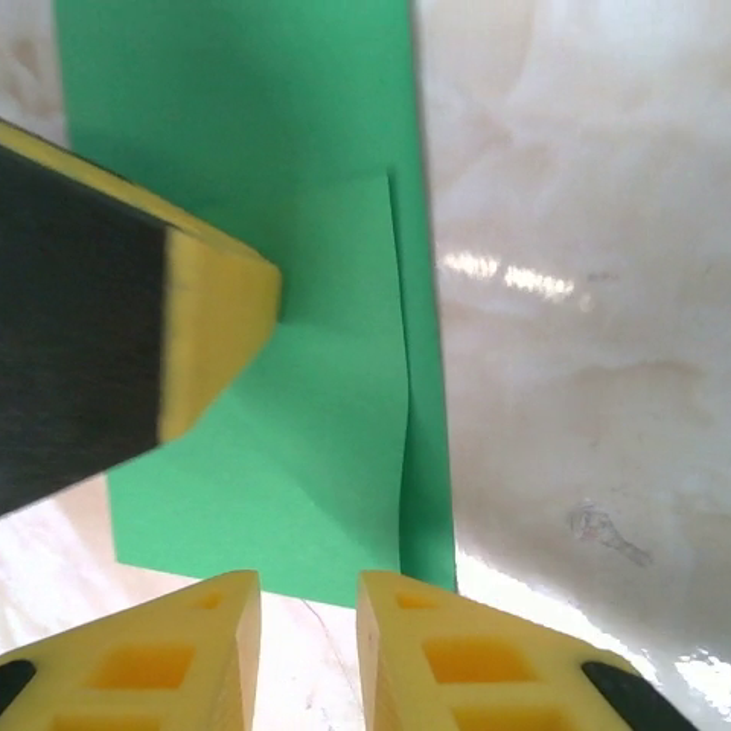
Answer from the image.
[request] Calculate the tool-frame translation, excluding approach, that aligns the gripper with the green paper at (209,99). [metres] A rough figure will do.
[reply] The gripper should go 0.02 metres to the left and 0.07 metres up.
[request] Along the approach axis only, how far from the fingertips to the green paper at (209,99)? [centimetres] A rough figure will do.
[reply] The green paper at (209,99) is 8 centimetres ahead.
